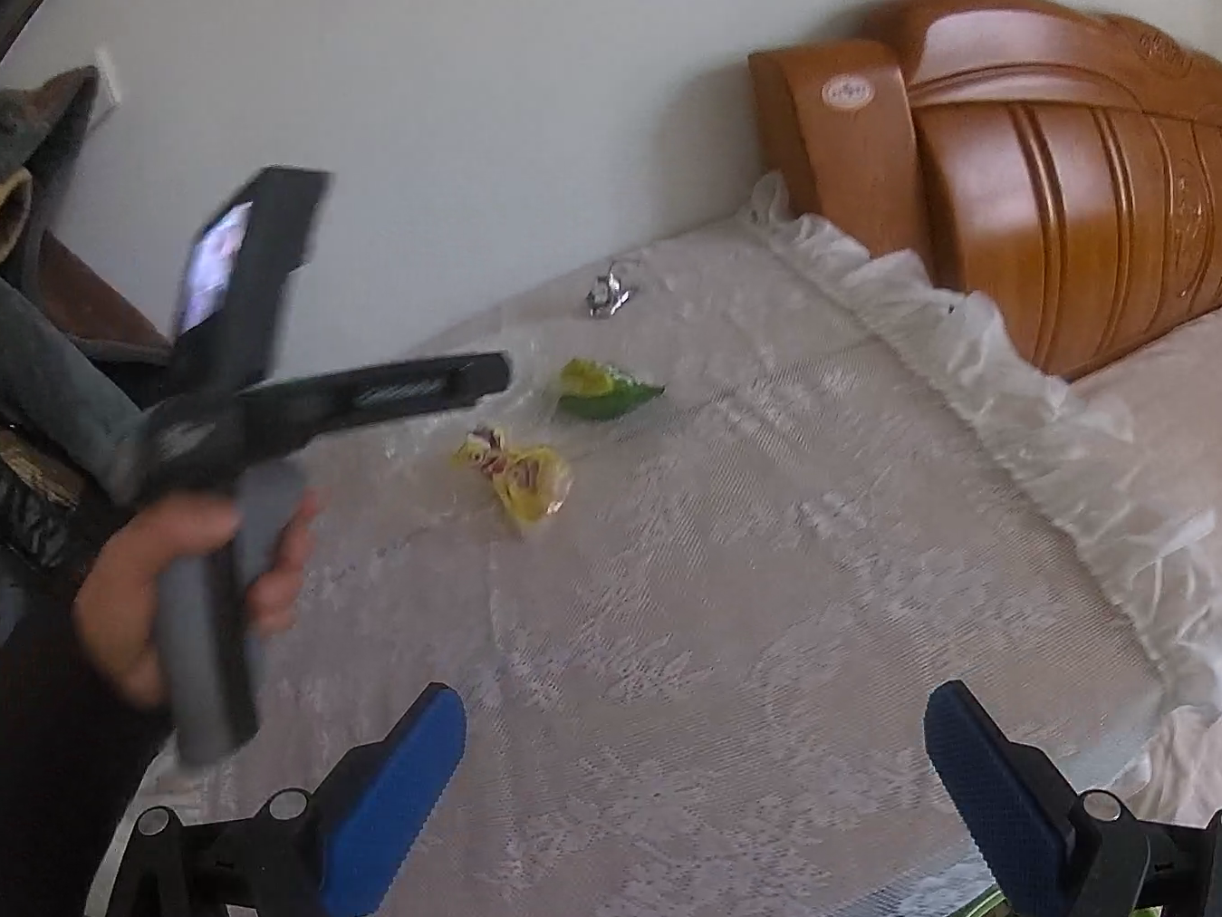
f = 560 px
Please report the distance between the lens and the yellow wrapper. 31.3 cm
To pick up the green-yellow snack bag, how wide is it across? 3.7 cm
Which would the camera see as farther away: the green-yellow snack bag or the wooden headboard? the wooden headboard
